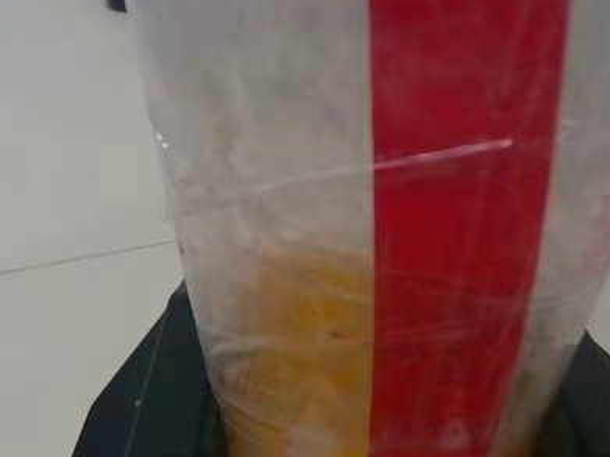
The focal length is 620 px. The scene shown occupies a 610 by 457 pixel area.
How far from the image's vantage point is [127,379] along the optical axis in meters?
0.065

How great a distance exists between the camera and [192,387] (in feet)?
0.209

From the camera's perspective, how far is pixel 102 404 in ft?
0.208

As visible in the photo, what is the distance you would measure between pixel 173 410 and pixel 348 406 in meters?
0.017

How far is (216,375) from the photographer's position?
6.5 centimetres

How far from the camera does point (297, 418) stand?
0.199ft

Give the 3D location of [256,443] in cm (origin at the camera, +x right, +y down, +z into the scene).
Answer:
(-0.5, 2.2, 6.4)

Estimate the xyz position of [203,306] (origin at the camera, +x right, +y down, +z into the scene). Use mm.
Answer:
(-10, 8, 64)

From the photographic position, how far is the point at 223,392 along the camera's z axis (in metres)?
0.065

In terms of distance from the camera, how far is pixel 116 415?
62 millimetres

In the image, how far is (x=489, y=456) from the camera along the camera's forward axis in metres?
0.062

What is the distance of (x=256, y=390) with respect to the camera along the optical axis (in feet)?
0.203

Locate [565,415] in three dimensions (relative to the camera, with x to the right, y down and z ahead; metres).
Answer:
(0.026, 0.019, 0.062)
